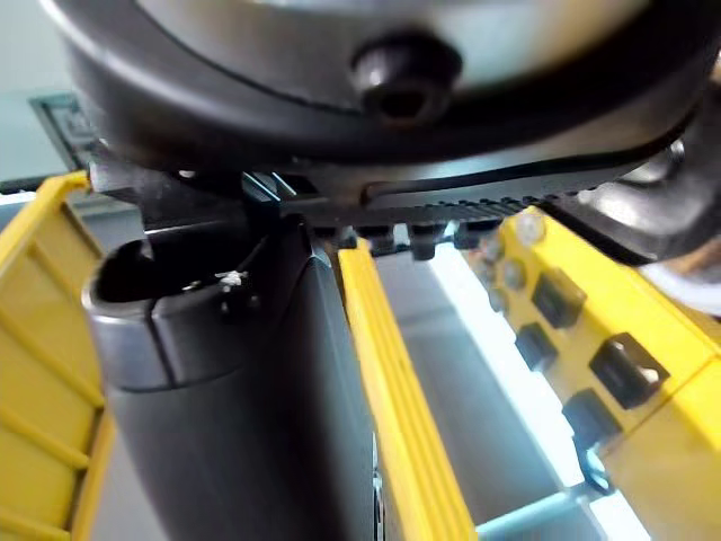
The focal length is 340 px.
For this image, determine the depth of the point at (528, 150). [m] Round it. The depth is 0.06 m.
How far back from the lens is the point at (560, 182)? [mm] Its depth is about 68 mm.
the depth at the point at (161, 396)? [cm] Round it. The depth is 5 cm.
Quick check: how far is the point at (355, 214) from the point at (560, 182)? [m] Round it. Roughly 0.04 m in a straight line.
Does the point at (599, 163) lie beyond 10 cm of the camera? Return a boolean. False
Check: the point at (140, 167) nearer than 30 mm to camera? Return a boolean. False
